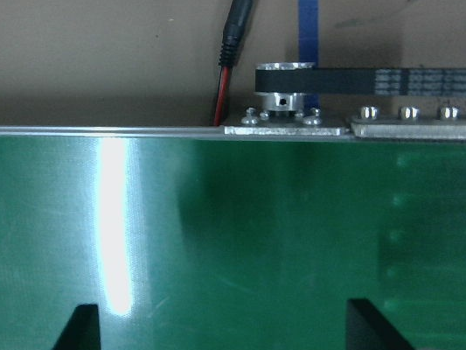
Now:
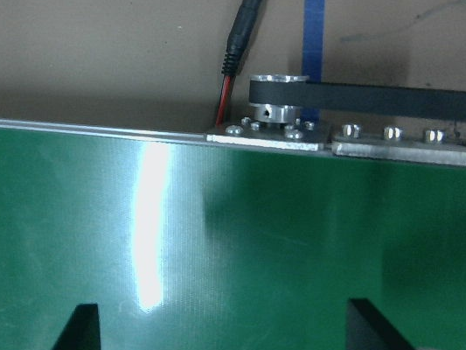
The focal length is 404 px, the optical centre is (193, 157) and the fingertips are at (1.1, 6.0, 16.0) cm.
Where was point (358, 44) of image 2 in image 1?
[352, 29]
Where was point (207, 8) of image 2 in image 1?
out of view
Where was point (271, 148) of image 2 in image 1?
[294, 136]
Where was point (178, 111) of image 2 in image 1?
[176, 106]
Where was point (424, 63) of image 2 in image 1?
[416, 45]
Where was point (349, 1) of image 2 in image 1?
out of view
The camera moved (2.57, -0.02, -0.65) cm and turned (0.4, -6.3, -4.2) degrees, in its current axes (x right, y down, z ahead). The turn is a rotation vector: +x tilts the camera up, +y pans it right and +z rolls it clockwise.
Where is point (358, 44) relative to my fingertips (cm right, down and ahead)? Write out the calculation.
In image 1: (352, 29)
Lens distortion: small
With the camera's turn undone = (352, 29) rotated by (-0.4, 6.3, 4.2) degrees = (415, 40)
Parallax in x = 415 - 358 = 57 px
Pixels from centre = 415 - 193 = 222 px
Depth = (focal length * move right - pixels from centre * move ahead) / parallax = (404 * 2.57 - 222 * (-0.65)) / 57 = (1038.28 - (-144.3)) / 57 = 1182.58 / 57 = 20.7 cm
Right of the camera = (x - centre x) * depth / focal length = (358 - 193) * 20.7 / 404 = 8.5 cm
Down from the camera = (y - centre y) * depth / focal length = (44 - 157) * 20.7 / 404 = -5.8 cm
From the fingertips = (right, down, depth) - fingertips = (8.5, -5.8, 20.7) - (1.1, 6.0, 16.0) = (7.4, -11.8, 4.7) cm
Would closing now pinch that exact spot? no
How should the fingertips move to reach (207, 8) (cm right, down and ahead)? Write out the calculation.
In image 1: out of view, so can't triangulate
Depth by eye ~ 22.5 cm
Right of the camera = (x - centre x) * depth / focal length = (207 - 193) * 22.5 / 404 = 0.8 cm
Down from the camera = (y - centre y) * depth / focal length = (8 - 157) * 22.5 / 404 = -8.3 cm
From the fingertips = (right, down, depth) - fingertips = (0.8, -8.3, 22.5) - (1.1, 6.0, 16.0) = (-0.3, -14.3, 6.5) cm
Would closing now pinch that exact spot? no
